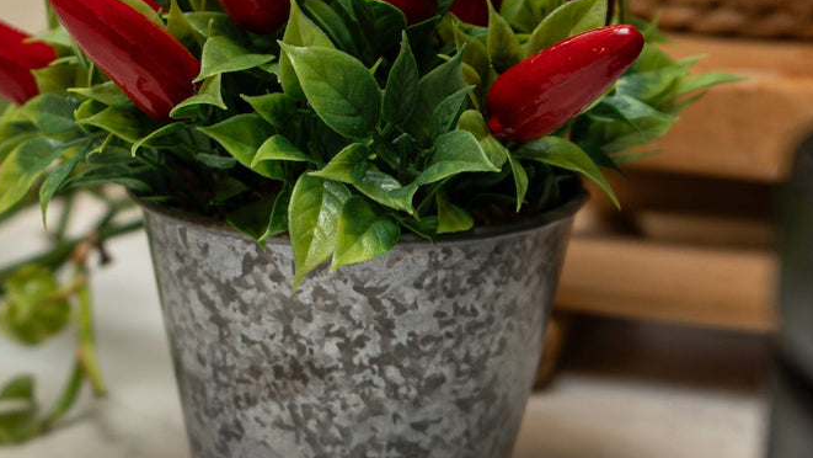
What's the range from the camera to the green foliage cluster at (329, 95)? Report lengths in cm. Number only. 53.4
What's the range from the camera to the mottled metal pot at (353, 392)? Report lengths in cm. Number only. 56.5
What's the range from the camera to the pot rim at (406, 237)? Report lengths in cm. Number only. 55.1
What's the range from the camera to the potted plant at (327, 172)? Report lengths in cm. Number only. 52.9
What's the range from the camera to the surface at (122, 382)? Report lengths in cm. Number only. 73.9
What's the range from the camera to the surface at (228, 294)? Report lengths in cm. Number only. 56.6
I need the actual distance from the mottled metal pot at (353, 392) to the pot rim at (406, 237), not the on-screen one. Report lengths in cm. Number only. 4.2
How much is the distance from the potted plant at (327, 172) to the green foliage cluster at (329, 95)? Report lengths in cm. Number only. 1.8
